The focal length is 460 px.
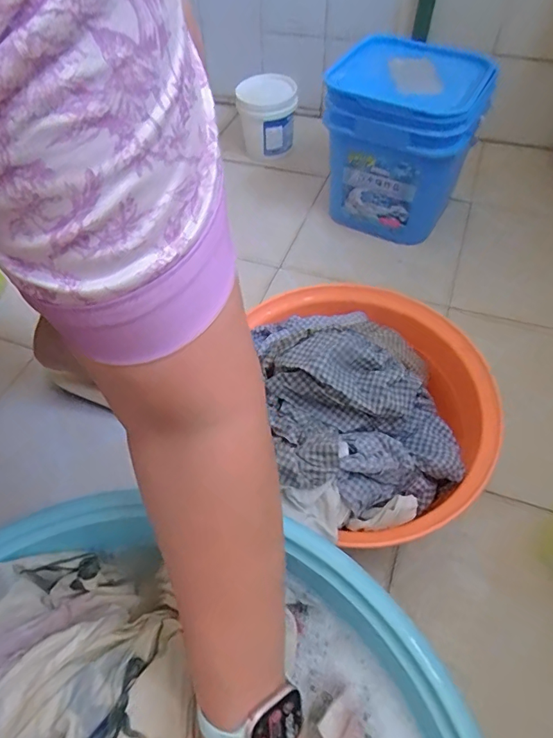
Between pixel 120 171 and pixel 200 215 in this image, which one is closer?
pixel 120 171

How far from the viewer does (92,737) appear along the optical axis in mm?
319

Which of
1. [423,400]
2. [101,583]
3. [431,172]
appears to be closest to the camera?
[101,583]

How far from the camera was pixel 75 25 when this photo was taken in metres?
0.14

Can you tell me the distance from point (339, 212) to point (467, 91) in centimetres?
27.1

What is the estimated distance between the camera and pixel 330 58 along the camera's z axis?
3.203ft

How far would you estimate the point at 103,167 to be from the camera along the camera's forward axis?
0.16 meters

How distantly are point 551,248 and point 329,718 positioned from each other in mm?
913

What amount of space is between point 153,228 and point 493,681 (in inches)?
22.02

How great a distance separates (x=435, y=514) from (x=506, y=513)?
174 millimetres

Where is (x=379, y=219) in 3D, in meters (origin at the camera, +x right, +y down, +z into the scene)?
(0.182, -0.263, 0.803)

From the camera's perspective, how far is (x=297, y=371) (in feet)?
1.52

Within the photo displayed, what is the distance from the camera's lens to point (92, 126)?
0.16m

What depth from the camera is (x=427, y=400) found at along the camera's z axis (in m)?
0.50

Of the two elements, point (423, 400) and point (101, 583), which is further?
point (423, 400)

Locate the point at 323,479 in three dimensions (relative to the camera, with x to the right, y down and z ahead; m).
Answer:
(0.043, 0.099, 0.411)

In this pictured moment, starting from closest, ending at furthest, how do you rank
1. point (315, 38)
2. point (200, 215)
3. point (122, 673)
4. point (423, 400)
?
point (200, 215)
point (122, 673)
point (423, 400)
point (315, 38)

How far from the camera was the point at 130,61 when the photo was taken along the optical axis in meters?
0.15

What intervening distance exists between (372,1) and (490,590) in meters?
1.01

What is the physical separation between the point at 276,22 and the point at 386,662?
119.2 centimetres

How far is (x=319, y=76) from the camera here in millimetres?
1010

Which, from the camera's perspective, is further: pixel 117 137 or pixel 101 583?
pixel 101 583

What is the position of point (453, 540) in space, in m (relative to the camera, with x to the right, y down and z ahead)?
(0.217, 0.210, 0.556)
